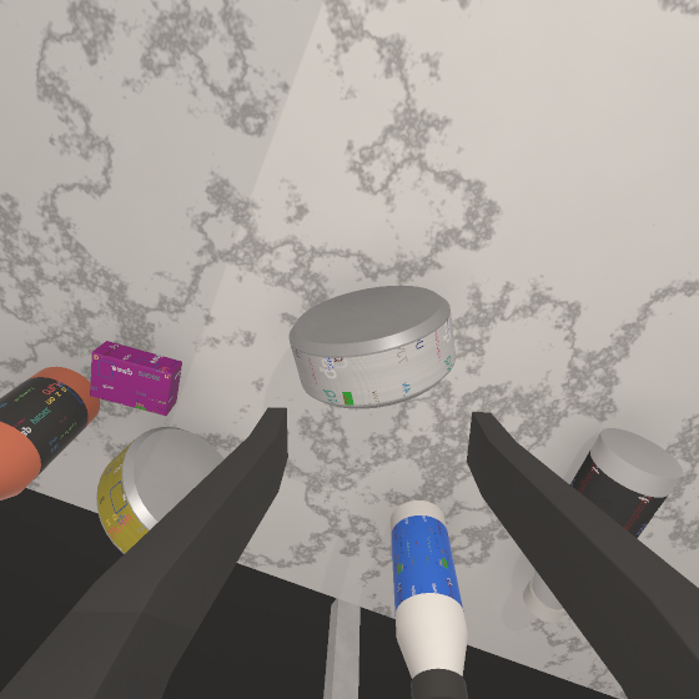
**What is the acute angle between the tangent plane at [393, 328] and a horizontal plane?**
89°.

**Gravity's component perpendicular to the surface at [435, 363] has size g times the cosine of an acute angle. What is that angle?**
44°.

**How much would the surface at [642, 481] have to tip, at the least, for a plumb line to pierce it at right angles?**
21°.

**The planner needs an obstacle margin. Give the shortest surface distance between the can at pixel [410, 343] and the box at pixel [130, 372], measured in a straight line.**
9 centimetres.

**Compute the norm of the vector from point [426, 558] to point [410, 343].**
17 centimetres.

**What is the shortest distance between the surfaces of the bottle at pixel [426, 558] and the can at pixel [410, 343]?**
14 centimetres.

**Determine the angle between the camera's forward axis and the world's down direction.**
25°.

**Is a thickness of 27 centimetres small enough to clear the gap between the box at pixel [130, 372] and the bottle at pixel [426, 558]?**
No.

